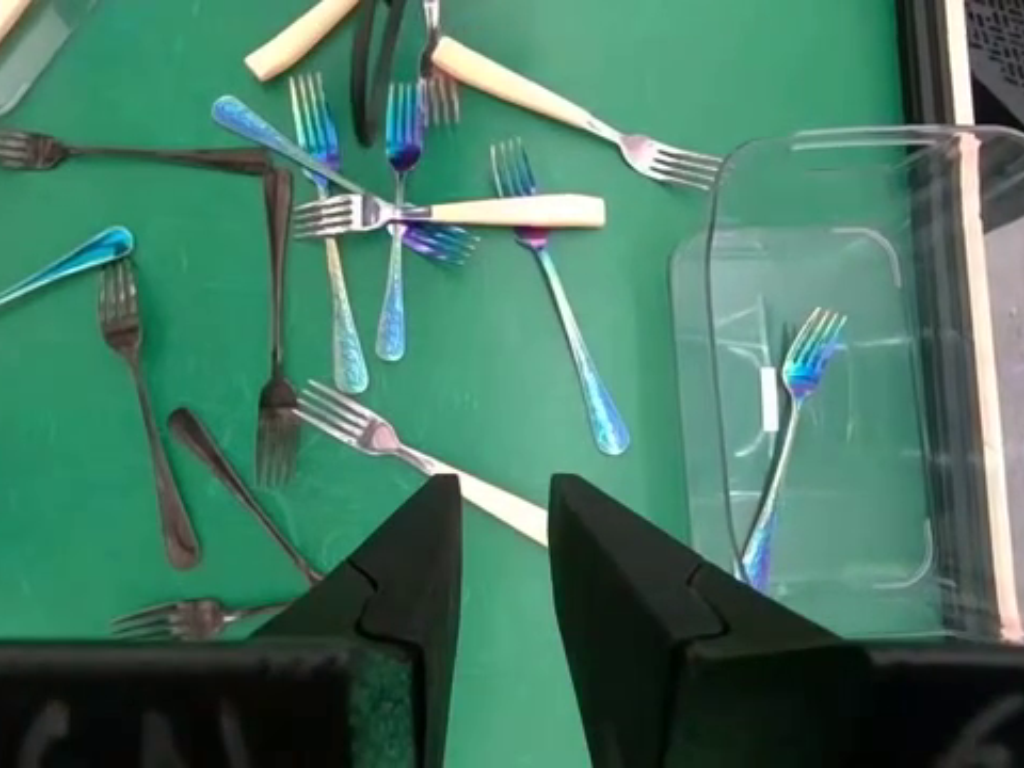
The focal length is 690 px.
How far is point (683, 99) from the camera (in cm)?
46.0
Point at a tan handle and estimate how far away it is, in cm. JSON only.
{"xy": [289, 45], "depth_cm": 46.4}
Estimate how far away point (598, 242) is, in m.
0.449
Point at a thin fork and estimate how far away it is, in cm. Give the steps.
Position in the image: (118, 301)
Endpoints: (109, 268), (181, 569)
Span in the image = sqrt((181 - 109)^2 + (569 - 268)^2) = 309 px
Physical span: about 20.2 cm
Depth = focal length * physical span / span in the image = 690 * 20.2 / 309 = 45.1 cm
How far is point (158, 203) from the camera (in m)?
0.462
